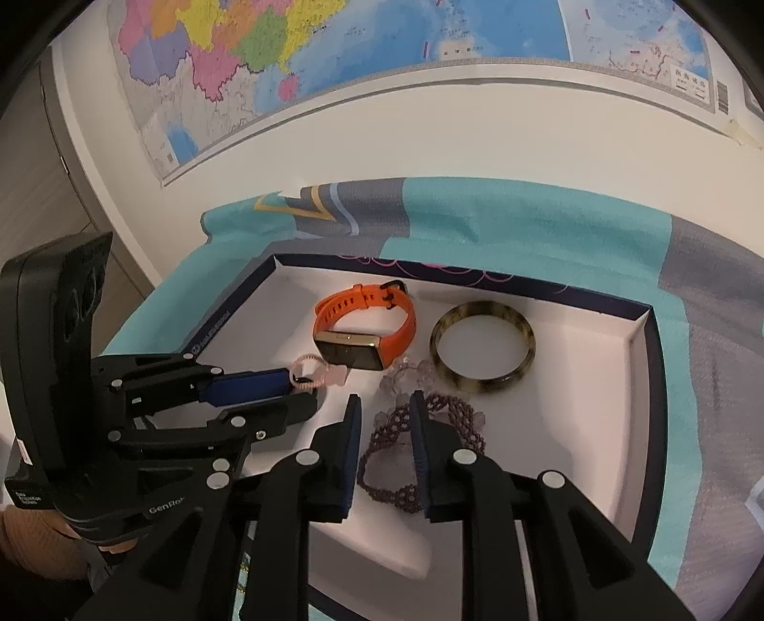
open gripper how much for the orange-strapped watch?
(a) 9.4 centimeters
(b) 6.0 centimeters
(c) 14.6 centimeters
b
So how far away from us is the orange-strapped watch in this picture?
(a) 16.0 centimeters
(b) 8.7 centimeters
a
